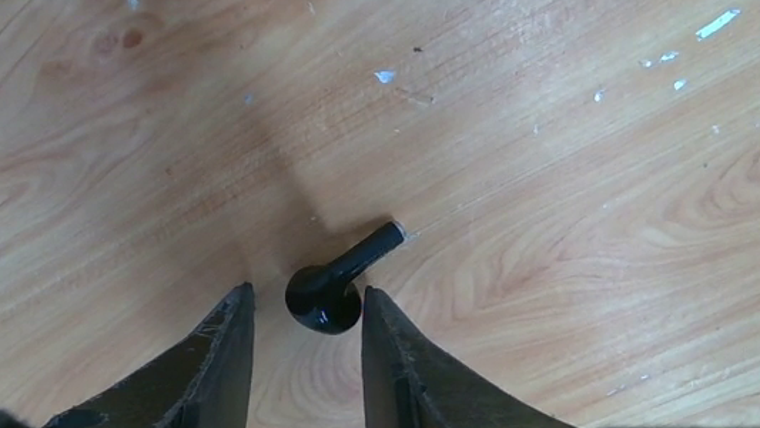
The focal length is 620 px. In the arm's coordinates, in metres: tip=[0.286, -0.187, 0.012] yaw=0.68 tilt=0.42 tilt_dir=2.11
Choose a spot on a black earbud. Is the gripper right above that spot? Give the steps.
Black earbud: at (321, 291)
Where the gripper would land: (307, 299)
Error right in the picture ≈ 0.003 m
Error up in the picture ≈ 0.003 m
Picture right, in the arm's axes = (cos(yaw), sin(yaw)) = (cos(0.68), sin(0.68)) = (0.778, 0.629)
Picture up, in the arm's axes = (-sin(yaw), cos(yaw)) = (-0.629, 0.778)
Move = error right · picture right + error up · picture up = 0.003 · (0.778, 0.629) + 0.003 · (-0.629, 0.778) = (0.000, 0.004) m
Goal = tip + move = (0.286, -0.187) + (0.000, 0.004) = (0.286, -0.183) m
Distance to move = √(0.000² + 0.004²) = 0.004 m
Lined up (within 0.02 m)? 0.004 < 0.02, so yes
